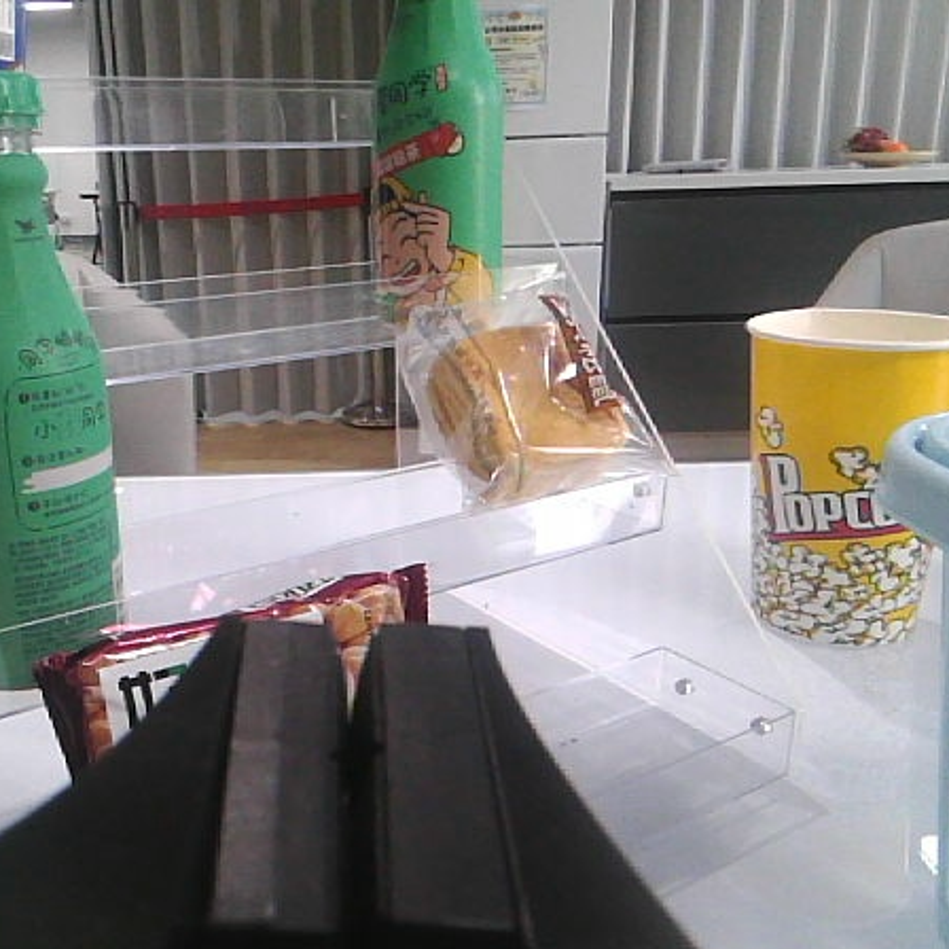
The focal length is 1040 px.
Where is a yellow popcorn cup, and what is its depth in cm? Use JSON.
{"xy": [852, 475], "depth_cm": 55.6}
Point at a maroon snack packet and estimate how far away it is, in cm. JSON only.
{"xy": [134, 678], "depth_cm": 33.1}
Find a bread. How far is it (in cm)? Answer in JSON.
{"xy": [526, 403], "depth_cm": 45.9}
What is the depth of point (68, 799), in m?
0.081
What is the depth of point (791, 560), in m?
0.592
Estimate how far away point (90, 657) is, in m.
0.330
